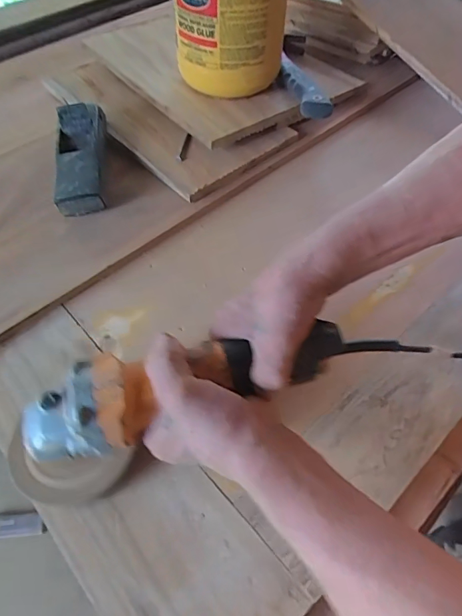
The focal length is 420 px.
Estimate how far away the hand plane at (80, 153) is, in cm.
58.1
